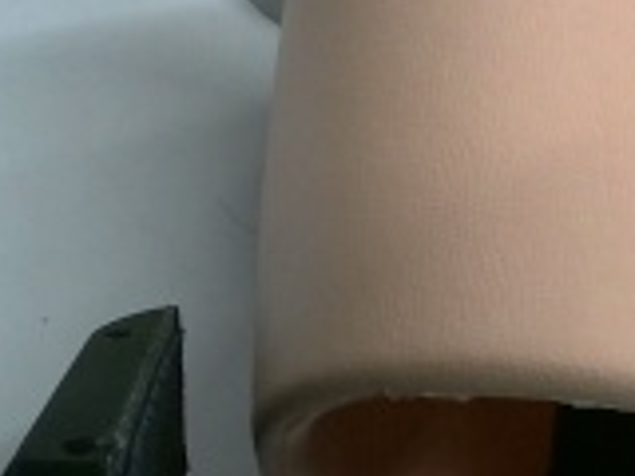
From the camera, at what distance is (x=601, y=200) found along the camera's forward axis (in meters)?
0.06

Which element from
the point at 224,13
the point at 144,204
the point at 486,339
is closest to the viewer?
the point at 486,339

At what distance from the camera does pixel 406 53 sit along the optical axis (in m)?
0.07

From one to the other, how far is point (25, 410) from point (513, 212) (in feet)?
0.31

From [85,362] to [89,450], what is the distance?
0.02 metres

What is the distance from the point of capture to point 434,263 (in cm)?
6.2

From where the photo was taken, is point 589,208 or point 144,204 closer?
point 589,208

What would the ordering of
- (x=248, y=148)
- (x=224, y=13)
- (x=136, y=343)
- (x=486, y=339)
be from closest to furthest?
(x=486, y=339) < (x=136, y=343) < (x=248, y=148) < (x=224, y=13)

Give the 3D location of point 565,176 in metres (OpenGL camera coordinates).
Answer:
(0.018, 0.004, -0.064)

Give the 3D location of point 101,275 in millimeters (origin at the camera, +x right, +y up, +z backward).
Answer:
(-38, -7, -153)

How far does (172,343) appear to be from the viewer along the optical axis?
92 millimetres

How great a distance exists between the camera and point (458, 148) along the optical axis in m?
0.07

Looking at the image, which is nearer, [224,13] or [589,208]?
[589,208]

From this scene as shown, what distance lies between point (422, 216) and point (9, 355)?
0.306ft

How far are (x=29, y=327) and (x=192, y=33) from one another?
9.7 cm

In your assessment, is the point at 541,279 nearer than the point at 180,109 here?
Yes

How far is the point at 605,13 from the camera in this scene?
0.238ft

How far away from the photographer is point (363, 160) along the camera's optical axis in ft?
0.23

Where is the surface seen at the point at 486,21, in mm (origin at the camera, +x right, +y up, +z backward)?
(14, 18, -73)

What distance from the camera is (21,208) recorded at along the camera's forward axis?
6.23 inches

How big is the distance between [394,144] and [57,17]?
0.15m

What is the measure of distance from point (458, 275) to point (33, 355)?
96 millimetres

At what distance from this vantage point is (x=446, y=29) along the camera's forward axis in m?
0.07
